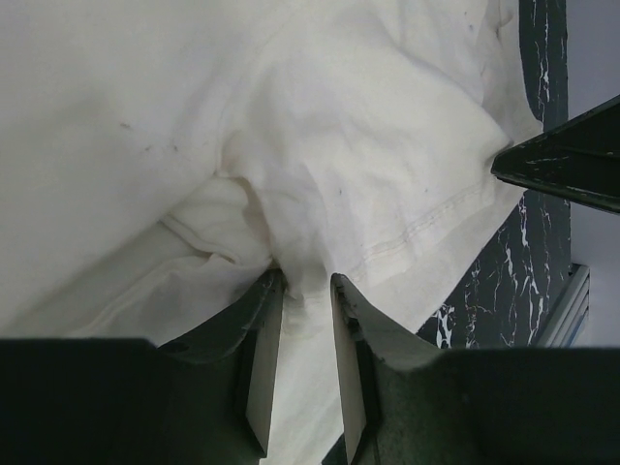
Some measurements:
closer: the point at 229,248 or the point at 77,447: The point at 77,447.
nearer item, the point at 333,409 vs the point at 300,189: The point at 300,189.
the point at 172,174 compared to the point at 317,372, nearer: The point at 172,174.
